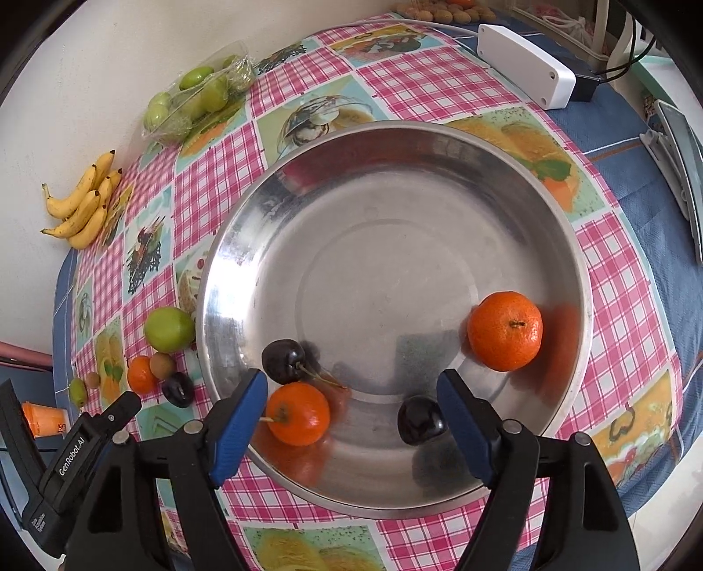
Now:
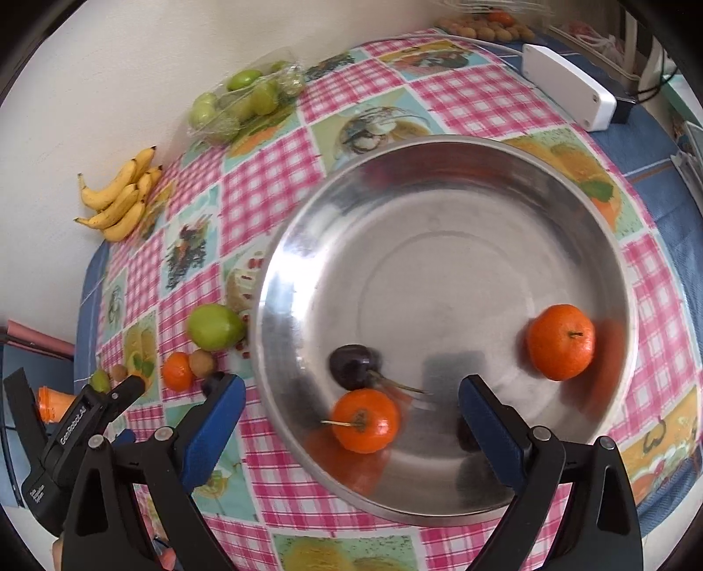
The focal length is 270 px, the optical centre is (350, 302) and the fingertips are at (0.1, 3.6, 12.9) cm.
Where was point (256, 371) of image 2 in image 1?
[205, 371]
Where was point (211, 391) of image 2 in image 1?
[172, 392]
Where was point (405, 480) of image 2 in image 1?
[350, 472]
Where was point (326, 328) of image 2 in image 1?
[267, 324]
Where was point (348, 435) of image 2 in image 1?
[283, 430]
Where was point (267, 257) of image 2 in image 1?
[208, 258]
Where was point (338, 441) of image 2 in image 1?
[275, 435]
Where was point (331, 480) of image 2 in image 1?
[277, 474]
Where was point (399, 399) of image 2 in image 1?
[338, 391]
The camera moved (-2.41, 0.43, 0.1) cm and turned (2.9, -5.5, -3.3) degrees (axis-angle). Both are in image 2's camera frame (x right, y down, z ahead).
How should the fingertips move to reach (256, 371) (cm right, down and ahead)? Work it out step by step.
Match in image 1: (205, 371)
Lens distortion: too large to triangulate
Estimated depth ≈ 15.9 cm
Right of the camera ≈ -5.9 cm
Down from the camera ≈ 4.4 cm
From the fingertips = (right, down, depth) − fingertips = (-5.9, 4.4, 15.9) − (0.1, 3.6, 12.9) = (-6.0, 0.8, 3.0) cm
Between the fingers? no
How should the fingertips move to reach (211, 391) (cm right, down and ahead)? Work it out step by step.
Match in image 1: (172, 392)
Lens distortion: too large to triangulate
Estimated depth ≈ 18.5 cm
Right of the camera ≈ -11.0 cm
Down from the camera ≈ 7.1 cm
From the fingertips = (right, down, depth) − fingertips = (-11.0, 7.1, 18.5) − (0.1, 3.6, 12.9) = (-11.1, 3.5, 5.6) cm
Between the fingers? no
